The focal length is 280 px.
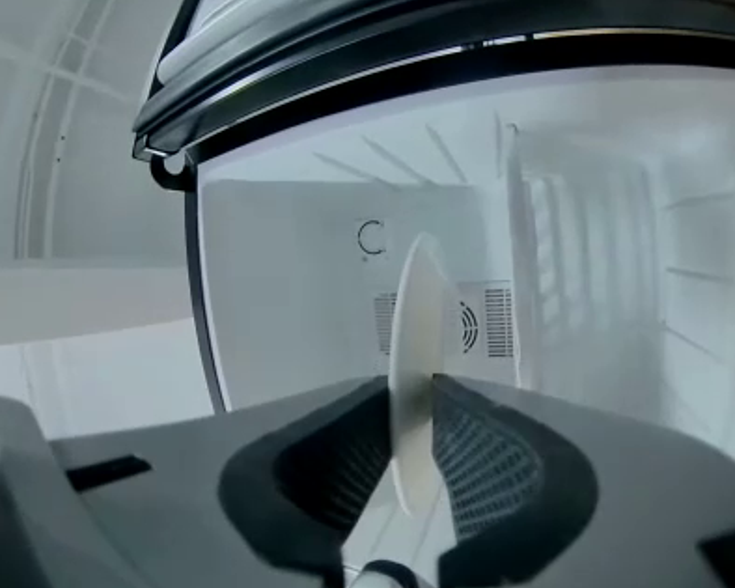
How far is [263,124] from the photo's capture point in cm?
16.4

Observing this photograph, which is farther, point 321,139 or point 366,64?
point 321,139

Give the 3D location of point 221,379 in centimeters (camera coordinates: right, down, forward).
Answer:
(-12.4, 7.5, 23.3)

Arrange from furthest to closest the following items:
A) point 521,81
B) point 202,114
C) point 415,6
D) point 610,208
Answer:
point 610,208 → point 202,114 → point 521,81 → point 415,6

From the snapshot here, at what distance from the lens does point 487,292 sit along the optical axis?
0.312 meters

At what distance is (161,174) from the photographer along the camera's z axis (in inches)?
7.53

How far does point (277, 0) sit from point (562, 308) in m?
0.339

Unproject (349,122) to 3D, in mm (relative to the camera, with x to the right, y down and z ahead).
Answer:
(-12, -94, 139)

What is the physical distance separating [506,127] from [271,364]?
0.914 ft

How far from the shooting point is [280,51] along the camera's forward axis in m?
0.100

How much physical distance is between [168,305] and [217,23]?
1.142 meters

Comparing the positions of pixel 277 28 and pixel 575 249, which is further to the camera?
pixel 575 249

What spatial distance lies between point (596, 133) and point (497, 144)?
7.0 cm

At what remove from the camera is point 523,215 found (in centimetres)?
14.9

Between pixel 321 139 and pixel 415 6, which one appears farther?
pixel 321 139

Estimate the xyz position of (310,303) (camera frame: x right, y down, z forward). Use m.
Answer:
(-0.064, 0.011, 0.320)

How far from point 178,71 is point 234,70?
0.061 meters

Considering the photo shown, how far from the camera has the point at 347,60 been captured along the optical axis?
0.102 metres

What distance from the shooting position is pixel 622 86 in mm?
79

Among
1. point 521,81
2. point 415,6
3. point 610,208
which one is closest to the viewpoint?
point 415,6

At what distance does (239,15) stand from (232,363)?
24.6cm

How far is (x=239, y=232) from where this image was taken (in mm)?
237

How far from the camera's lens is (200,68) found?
0.116 m
